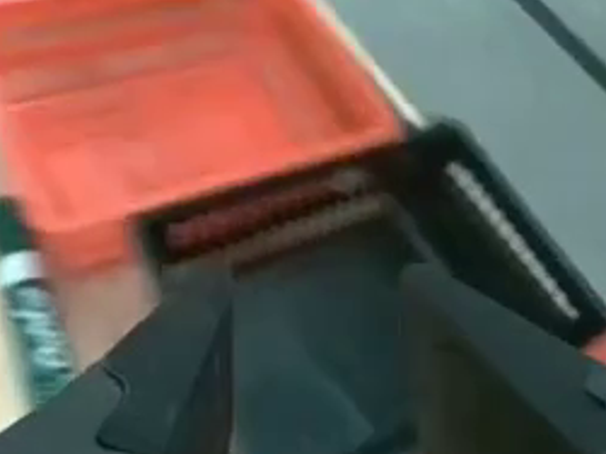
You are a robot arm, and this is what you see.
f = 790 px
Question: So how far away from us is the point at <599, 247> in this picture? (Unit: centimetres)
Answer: ~159.9 cm

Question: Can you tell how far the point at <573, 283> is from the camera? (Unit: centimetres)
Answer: ~31.3 cm

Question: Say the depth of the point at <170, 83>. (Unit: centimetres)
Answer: ~37.1 cm

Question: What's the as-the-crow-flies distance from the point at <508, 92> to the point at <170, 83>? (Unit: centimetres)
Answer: ~151.9 cm

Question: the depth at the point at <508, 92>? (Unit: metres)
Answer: ~1.778 m

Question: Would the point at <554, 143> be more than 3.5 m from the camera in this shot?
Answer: No

